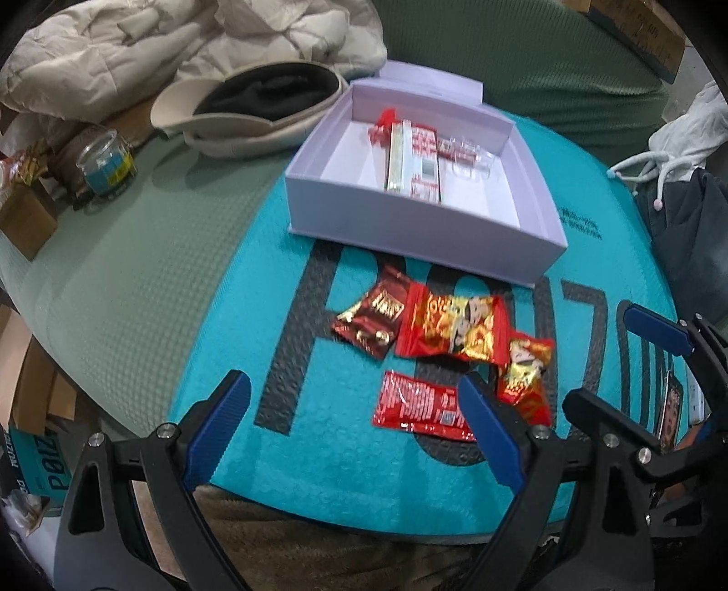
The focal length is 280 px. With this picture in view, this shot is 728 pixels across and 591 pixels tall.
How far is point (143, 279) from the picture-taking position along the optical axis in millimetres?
209

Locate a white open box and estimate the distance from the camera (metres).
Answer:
(409, 228), 0.200 metres

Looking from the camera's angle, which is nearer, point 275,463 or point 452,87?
point 275,463

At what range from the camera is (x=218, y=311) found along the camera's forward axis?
198 mm

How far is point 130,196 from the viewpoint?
0.266 meters

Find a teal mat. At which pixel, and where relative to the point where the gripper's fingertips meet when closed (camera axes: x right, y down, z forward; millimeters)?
(318, 431), offset (-24, 54, 32)

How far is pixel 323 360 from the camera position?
0.186 meters

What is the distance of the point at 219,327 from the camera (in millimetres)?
192

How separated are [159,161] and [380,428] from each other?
0.430 m

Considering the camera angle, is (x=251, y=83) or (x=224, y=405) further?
(x=251, y=83)

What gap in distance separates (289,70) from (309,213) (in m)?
0.300

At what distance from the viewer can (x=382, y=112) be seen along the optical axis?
0.315 m

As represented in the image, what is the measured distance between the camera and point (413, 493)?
0.144m

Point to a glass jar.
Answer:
(106, 161)

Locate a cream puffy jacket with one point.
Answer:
[182, 41]

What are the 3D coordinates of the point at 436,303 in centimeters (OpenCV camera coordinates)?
(5.5, 0.7, 18.5)

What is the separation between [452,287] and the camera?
0.217 meters

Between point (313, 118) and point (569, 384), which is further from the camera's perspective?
point (313, 118)

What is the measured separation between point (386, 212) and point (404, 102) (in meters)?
0.222

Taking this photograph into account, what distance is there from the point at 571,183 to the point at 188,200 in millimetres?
531

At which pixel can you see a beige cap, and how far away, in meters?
(255, 108), 0.252 meters

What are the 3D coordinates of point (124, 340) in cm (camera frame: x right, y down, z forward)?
(-20.2, 4.1, 18.1)
